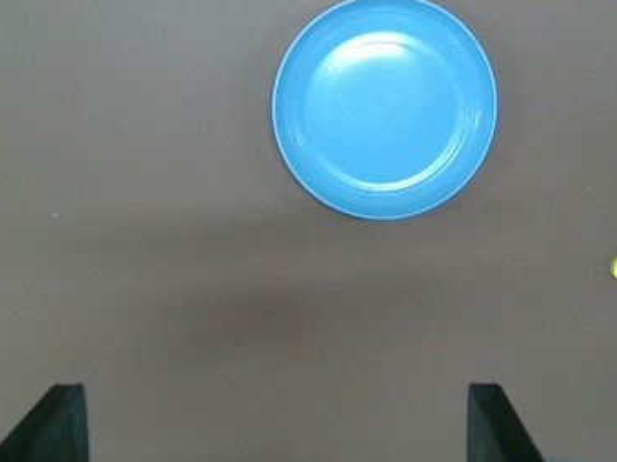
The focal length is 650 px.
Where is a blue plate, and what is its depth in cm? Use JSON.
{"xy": [384, 105], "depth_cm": 58.0}
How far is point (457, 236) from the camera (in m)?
0.61
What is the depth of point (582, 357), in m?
0.63
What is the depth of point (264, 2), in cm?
57.3
